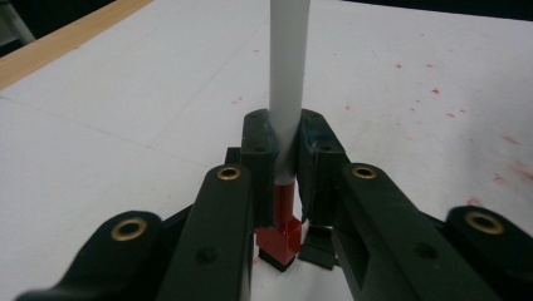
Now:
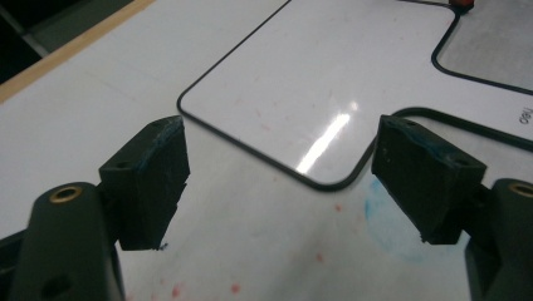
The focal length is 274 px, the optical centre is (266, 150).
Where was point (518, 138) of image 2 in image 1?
out of view
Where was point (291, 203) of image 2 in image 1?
out of view
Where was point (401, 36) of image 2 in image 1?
out of view
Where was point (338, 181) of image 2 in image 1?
out of view
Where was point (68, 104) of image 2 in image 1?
out of view
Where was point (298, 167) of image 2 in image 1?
out of view
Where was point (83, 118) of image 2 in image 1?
out of view
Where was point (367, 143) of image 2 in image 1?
out of view
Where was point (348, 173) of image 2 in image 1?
out of view
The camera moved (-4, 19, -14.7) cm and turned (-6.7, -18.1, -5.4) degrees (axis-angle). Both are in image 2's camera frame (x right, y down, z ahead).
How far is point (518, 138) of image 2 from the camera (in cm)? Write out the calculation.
In image 1: out of view, so can't triangulate
Estimated depth ≈ 14.9 cm
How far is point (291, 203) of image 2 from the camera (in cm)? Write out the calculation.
In image 1: out of view, so can't triangulate
Estimated depth ≈ 16.0 cm
